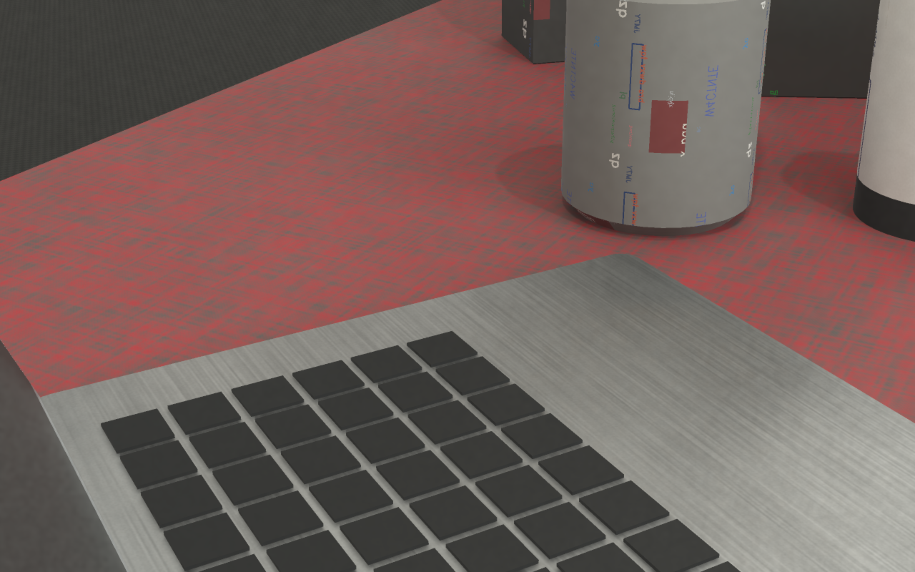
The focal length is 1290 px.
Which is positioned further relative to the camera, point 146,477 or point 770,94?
point 770,94

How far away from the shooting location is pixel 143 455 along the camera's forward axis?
13.41 inches

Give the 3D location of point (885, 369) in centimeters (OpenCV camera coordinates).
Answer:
(13.5, 2.6, 40.6)

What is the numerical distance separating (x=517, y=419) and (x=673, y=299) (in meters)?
0.092

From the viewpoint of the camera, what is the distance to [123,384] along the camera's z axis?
0.377m

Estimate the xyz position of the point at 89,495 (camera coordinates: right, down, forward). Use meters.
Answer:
(-0.093, 0.053, 0.325)

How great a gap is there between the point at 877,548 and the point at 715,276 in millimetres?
178

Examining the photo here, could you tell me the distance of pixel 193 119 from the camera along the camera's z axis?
25.14 inches

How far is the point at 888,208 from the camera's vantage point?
1.637 feet

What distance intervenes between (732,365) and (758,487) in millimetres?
64

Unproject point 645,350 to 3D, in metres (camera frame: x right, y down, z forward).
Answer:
(0.057, 0.020, 0.393)

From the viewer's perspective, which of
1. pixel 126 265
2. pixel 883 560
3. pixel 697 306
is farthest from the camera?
pixel 126 265

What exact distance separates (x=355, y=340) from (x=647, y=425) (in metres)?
0.098

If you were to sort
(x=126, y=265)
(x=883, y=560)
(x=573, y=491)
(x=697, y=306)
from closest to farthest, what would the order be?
(x=883, y=560) < (x=573, y=491) < (x=697, y=306) < (x=126, y=265)

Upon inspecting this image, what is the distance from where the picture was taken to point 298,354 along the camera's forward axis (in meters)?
0.393

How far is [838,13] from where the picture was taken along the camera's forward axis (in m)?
0.643

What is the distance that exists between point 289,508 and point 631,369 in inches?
4.62

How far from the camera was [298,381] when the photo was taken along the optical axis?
377 mm

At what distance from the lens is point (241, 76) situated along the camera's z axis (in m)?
3.952

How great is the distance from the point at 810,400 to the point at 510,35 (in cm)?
43.7

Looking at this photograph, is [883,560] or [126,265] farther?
[126,265]

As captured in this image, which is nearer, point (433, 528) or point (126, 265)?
point (433, 528)

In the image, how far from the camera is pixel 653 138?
0.480 m
